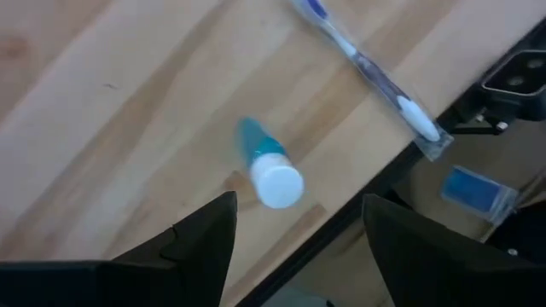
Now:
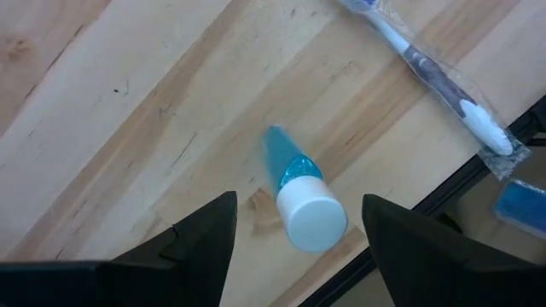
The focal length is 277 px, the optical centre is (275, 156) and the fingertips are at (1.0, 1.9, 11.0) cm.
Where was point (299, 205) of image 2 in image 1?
[265, 172]
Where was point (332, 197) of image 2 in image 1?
[291, 166]
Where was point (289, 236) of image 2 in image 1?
[260, 199]
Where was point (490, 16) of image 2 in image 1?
[419, 30]
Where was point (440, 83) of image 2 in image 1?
[382, 82]
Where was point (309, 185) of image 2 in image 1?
[274, 158]
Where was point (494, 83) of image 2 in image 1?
[424, 83]
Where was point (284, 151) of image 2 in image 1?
[257, 136]
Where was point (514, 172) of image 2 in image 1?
[444, 156]
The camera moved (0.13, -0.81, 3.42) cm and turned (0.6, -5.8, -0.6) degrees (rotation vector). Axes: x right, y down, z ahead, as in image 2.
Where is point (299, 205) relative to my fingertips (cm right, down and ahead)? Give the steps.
Same point in image 1: (265, 172)
Lens distortion: small
With the camera's turn undone = (265, 172) rotated by (-0.6, 5.8, 0.6) degrees = (293, 175)
Disparity in y = 175 - 205 = -30 px
Pixels from centre = 175 - 156 = 19 px
Depth = (focal length * move down - pixels from centre * move ahead) / disparity = (277 * (-0.81) - 19 * 3.42) / (-30) = (-224.37 - 64.98) / (-30) = -289.35 / (-30) = 9.6 cm
Right of the camera = (x - centre x) * depth / focal length = (299 - 275) * 9.6 / 277 = 0.8 cm
Down from the camera = (y - centre y) * depth / focal length = (205 - 156) * 9.6 / 277 = 1.7 cm
Offset = (right, down, depth) - fingertips = (0.8, 1.7, 9.6) - (1.0, 1.9, 11.0) = (-0.2, -0.2, -1.4) cm
Is that point where the fingertips would close? yes
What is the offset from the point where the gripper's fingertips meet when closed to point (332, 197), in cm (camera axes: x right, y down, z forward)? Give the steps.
Same point in image 1: (291, 166)
Lens distortion: small
With the camera's turn undone = (291, 166) rotated by (-0.6, 5.8, 0.6) degrees = (319, 169)
Disparity in y = 169 - 197 = -28 px
Pixels from centre = 169 - 156 = 13 px
Depth = (focal length * move down - pixels from centre * move ahead) / disparity = (277 * (-0.81) - 13 * 3.42) / (-28) = (-224.37 - 44.46) / (-28) = -268.83 / (-28) = 9.6 cm
Right of the camera = (x - centre x) * depth / focal length = (332 - 275) * 9.6 / 277 = 2.0 cm
Down from the camera = (y - centre y) * depth / focal length = (197 - 156) * 9.6 / 277 = 1.4 cm
Offset = (right, down, depth) - fingertips = (2.0, 1.4, 9.6) - (1.0, 1.9, 11.0) = (1.0, -0.5, -1.4) cm
Is that point where the fingertips would close? yes
